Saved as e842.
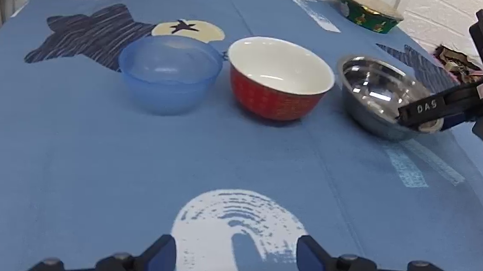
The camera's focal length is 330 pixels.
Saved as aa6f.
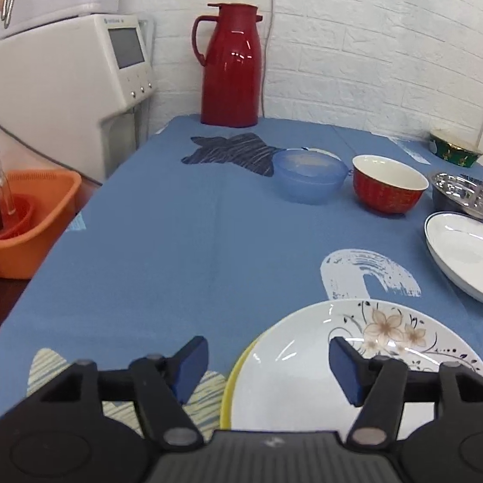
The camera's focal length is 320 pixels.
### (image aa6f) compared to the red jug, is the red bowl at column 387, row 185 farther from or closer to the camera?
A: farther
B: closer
B

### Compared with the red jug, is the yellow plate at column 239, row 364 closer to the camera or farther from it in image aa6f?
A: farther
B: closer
B

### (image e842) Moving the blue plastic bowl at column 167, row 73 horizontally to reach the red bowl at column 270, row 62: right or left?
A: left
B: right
B

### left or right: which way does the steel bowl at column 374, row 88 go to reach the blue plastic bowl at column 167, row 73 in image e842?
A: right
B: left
B

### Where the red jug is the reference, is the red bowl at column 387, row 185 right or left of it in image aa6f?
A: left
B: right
B

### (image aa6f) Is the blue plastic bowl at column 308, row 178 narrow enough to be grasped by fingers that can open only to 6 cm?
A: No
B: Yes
A

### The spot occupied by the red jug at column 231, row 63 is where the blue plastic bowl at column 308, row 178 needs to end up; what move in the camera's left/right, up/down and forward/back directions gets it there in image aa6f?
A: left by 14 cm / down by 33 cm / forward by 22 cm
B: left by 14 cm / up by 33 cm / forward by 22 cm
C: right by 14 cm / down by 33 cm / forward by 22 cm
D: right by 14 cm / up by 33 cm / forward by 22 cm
B

